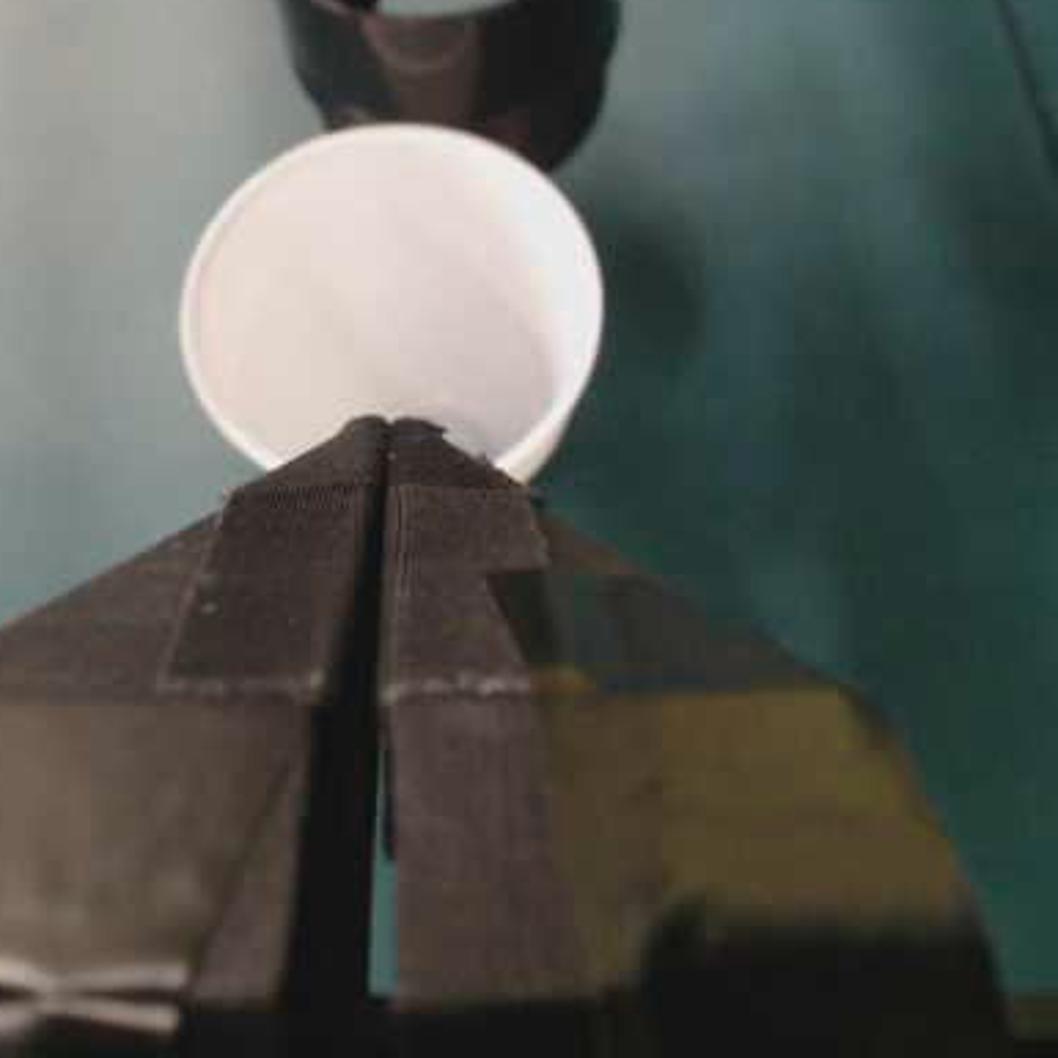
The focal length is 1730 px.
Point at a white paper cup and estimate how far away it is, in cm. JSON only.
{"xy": [397, 273], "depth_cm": 36.4}
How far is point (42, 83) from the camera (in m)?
0.44
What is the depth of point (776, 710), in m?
0.07
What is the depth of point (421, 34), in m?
0.32
